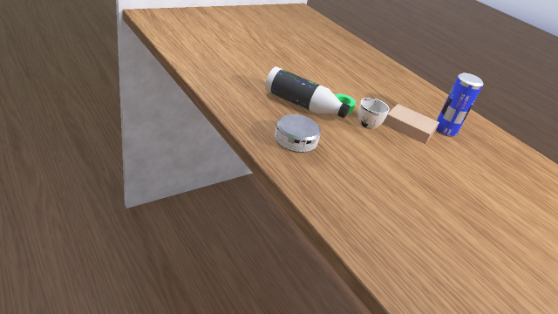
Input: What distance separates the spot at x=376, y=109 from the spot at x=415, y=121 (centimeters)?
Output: 8.7 centimetres
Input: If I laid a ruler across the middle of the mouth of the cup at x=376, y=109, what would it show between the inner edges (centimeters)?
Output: 5.8 centimetres
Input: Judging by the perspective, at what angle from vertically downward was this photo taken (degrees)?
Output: 53 deg
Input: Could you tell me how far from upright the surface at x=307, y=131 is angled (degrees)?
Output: 90 deg
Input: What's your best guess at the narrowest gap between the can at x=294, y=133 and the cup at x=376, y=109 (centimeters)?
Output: 12.2 centimetres
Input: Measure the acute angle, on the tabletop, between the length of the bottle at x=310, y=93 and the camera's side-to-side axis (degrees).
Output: 29 deg
